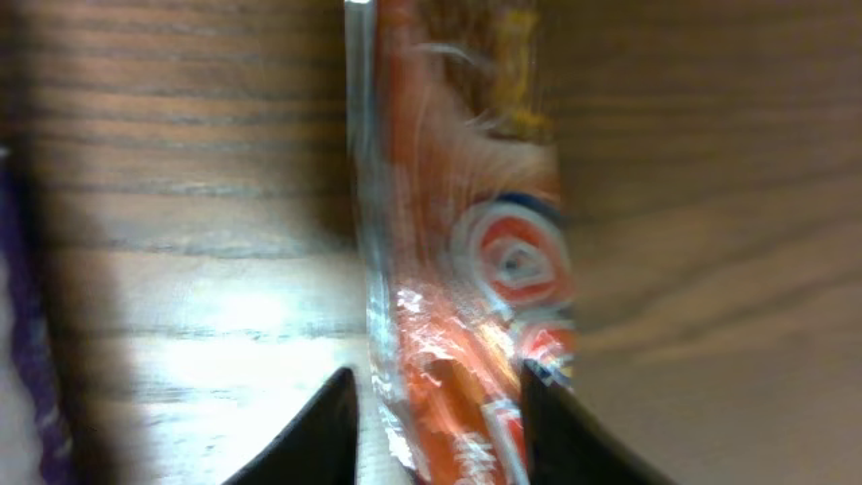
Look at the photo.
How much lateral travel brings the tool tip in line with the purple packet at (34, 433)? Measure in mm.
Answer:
Left: 93 mm
